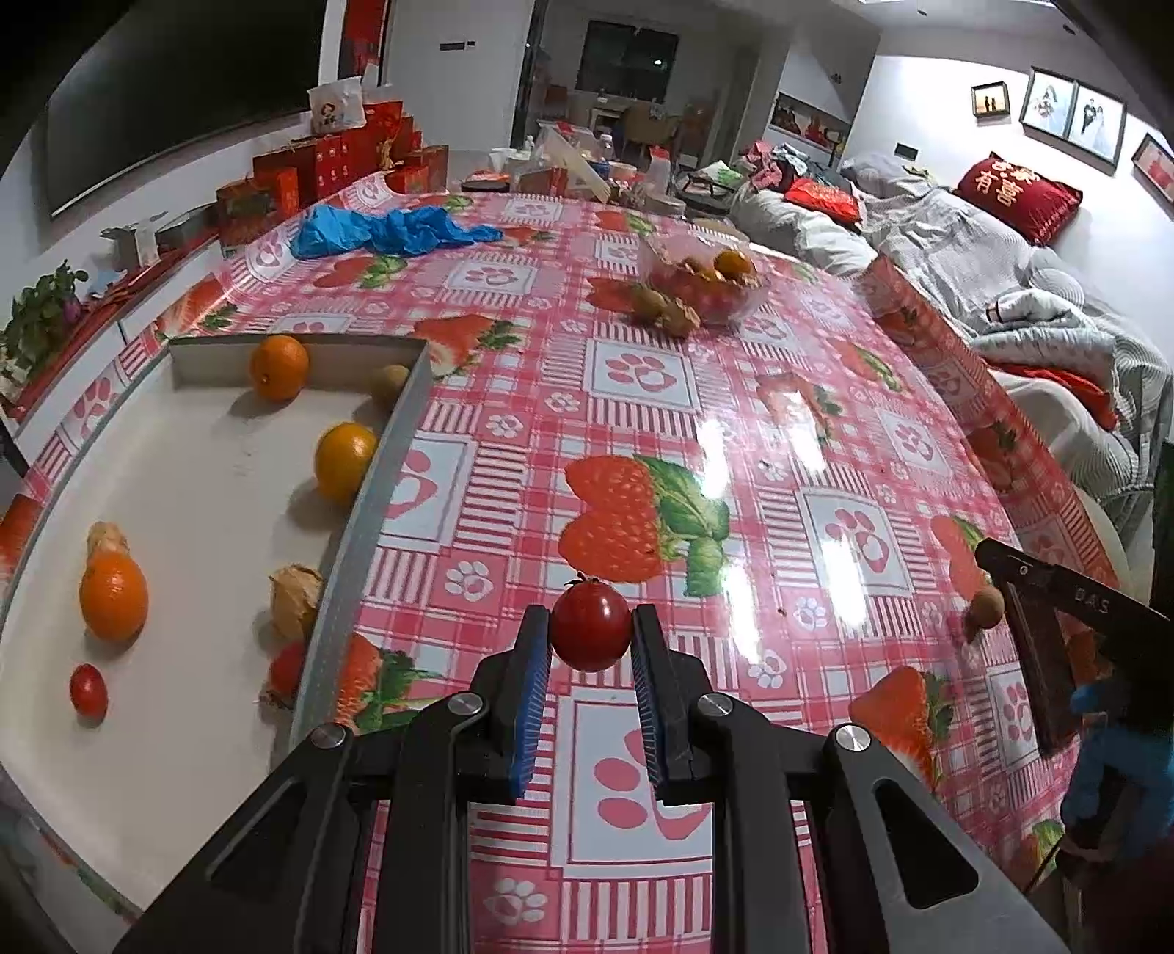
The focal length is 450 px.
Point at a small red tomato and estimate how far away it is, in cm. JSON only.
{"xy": [588, 617], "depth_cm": 11.2}
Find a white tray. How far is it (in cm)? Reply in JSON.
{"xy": [205, 475], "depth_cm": 17.7}
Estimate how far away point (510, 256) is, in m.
0.399
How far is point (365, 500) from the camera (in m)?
0.157
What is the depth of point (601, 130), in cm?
373.6
